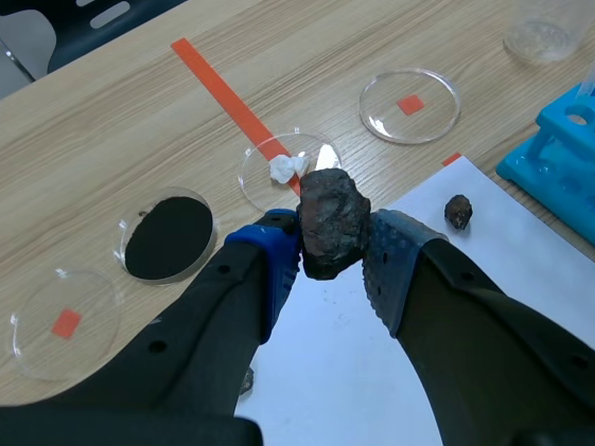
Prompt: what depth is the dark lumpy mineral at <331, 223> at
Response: 135mm

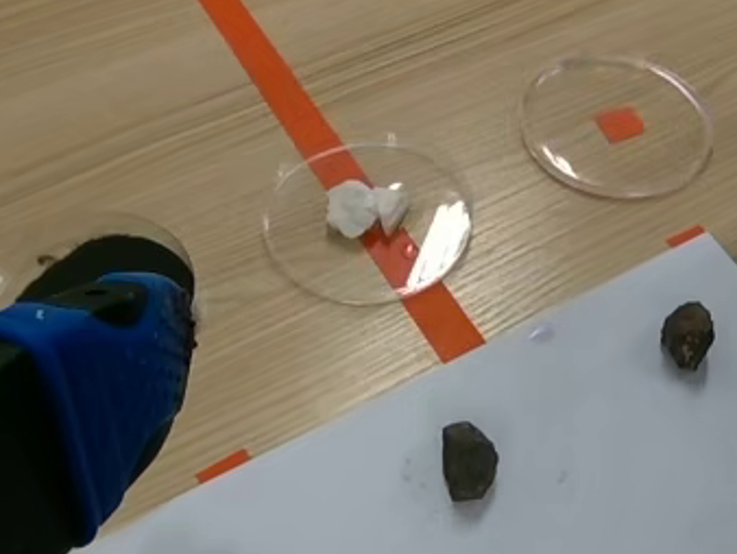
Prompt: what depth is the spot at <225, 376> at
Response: 333mm

